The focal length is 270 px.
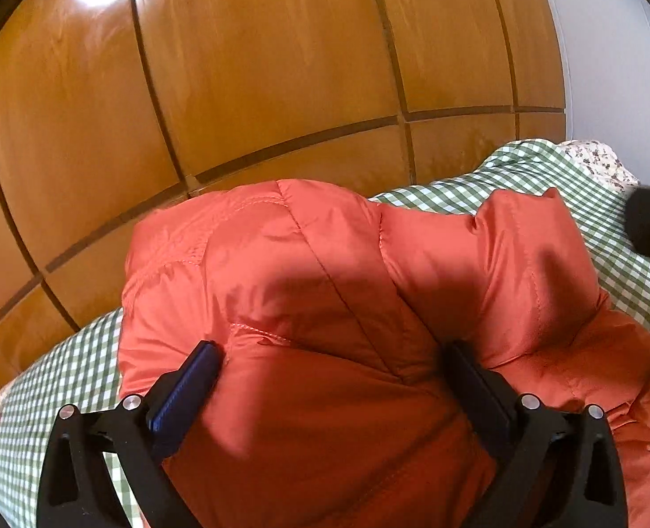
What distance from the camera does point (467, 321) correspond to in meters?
0.105

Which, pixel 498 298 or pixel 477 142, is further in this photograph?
pixel 477 142

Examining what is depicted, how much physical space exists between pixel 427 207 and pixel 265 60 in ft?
1.065

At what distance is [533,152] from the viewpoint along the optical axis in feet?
1.402

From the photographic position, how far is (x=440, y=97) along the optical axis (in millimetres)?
416

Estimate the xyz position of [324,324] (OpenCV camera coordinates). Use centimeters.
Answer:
(0.0, 2.4, 10.5)

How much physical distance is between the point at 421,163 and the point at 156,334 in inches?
20.09

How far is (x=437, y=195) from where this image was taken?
0.392 metres

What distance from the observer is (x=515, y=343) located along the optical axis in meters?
0.095

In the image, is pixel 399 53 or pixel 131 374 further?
pixel 399 53

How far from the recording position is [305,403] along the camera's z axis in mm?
87

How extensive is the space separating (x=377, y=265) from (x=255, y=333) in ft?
0.193

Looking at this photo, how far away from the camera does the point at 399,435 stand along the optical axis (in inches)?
3.19

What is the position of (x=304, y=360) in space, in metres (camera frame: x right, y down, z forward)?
(-0.008, 0.036, 0.098)

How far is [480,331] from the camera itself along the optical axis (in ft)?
0.336

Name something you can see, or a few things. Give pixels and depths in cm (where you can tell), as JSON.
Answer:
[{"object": "glossy wooden wardrobe wall", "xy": [266, 75], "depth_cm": 31.7}, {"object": "green-and-white checked bed cover", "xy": [633, 278]}, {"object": "white wall", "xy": [620, 62]}, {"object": "orange-red puffy jacket", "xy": [332, 293], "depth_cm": 10.7}]

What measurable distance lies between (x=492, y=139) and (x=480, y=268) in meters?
0.593
